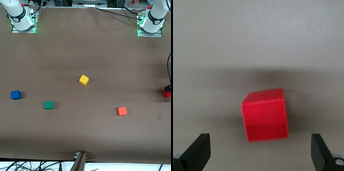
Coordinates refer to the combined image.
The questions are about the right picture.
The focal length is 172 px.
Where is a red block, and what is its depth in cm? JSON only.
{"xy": [265, 115], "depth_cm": 18.8}
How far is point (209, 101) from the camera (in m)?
0.239
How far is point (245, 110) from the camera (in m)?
0.188
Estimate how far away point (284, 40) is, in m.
0.224
